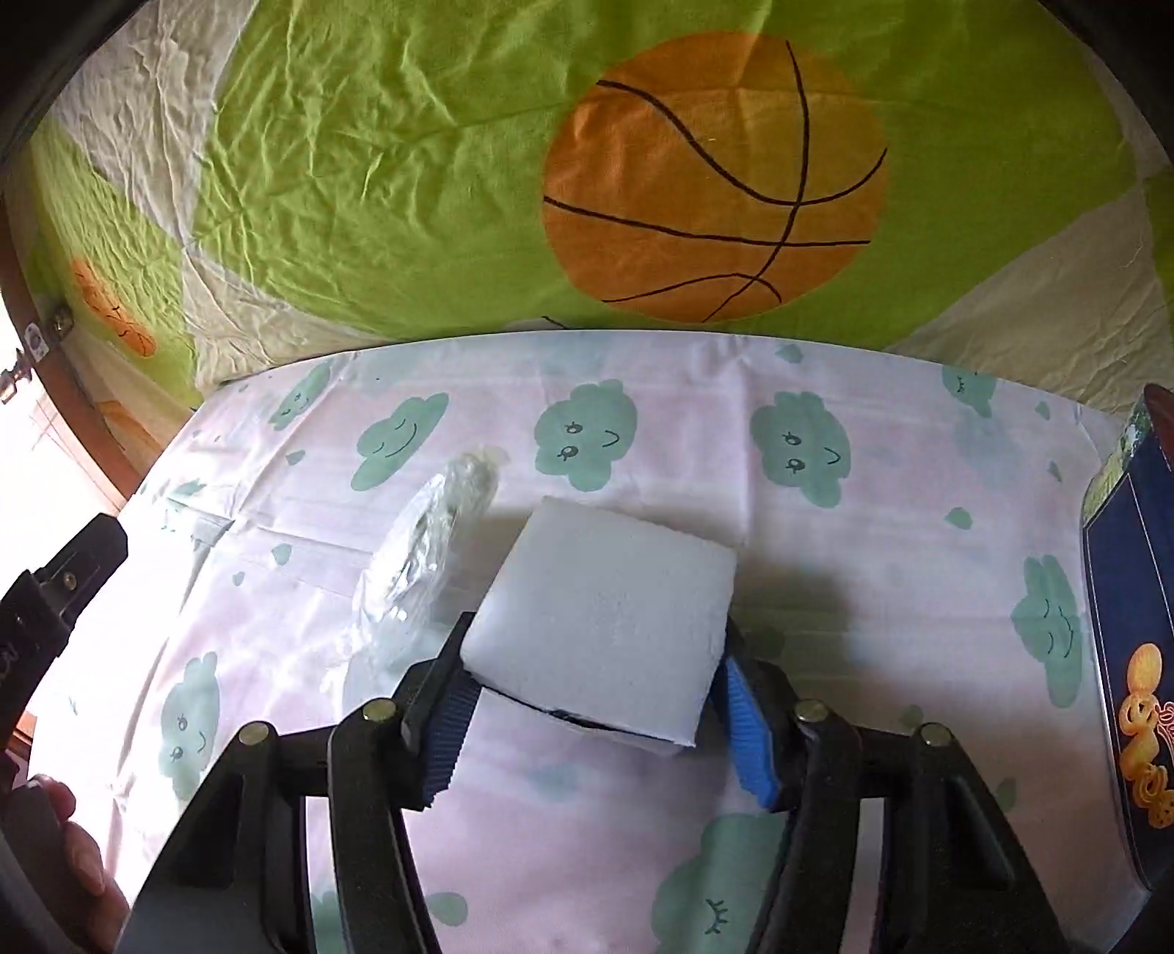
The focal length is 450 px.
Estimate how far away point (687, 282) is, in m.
0.193
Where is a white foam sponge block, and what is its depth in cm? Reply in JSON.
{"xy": [601, 617], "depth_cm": 10.2}
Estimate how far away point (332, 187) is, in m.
0.149
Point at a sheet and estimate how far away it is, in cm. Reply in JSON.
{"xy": [894, 505], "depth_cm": 14.6}
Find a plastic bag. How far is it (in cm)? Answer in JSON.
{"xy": [401, 621], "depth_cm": 11.8}
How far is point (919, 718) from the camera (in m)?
0.096
